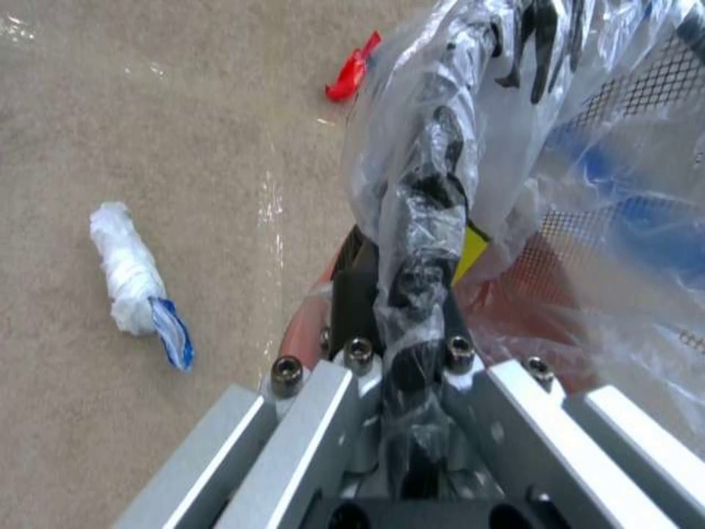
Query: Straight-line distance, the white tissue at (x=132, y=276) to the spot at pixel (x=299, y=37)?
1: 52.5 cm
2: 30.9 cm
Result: 1
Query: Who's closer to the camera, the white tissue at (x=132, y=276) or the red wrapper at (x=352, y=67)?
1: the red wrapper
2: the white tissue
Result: 2
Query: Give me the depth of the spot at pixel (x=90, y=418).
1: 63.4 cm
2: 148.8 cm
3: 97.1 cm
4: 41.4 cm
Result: 4
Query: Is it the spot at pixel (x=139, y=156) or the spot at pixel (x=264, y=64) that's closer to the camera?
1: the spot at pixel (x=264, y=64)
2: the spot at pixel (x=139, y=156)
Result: 2
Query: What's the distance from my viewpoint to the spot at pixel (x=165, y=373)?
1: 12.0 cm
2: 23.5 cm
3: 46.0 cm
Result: 3
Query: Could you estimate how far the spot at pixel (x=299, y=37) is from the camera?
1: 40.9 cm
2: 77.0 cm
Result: 2
